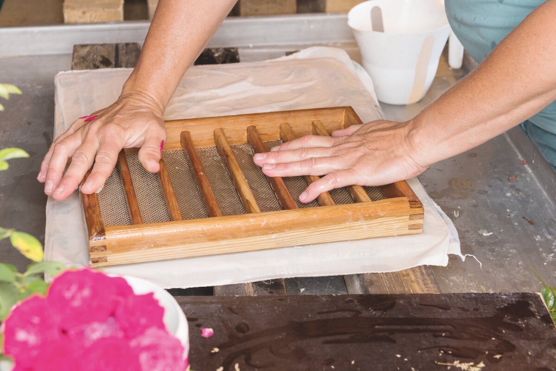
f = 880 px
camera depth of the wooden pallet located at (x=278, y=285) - 96.2 cm
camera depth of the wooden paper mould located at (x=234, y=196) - 102.3 cm
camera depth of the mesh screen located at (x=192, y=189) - 102.8 cm
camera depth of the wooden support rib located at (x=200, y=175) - 101.8 cm
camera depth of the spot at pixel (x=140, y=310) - 64.2 cm
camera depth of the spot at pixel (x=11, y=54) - 150.9 cm
